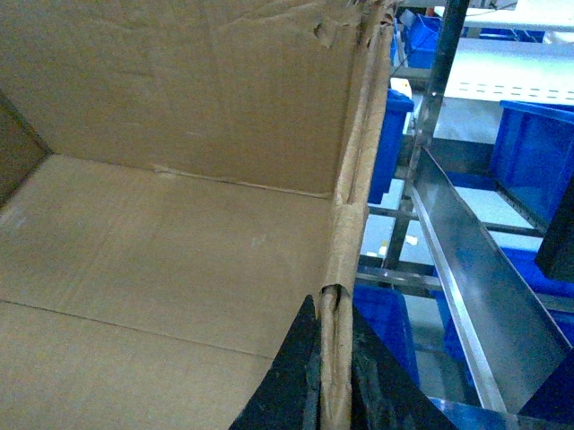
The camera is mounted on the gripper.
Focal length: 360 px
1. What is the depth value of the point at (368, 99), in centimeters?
13.0 centimeters.
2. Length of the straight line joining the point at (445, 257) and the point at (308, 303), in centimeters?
52.3 centimeters.
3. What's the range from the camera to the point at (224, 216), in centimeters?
30.8 centimeters.
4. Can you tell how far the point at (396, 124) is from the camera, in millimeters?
581 millimeters.
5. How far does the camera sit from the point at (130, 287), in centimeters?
27.4 centimeters.
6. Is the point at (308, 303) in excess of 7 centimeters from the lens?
Yes.
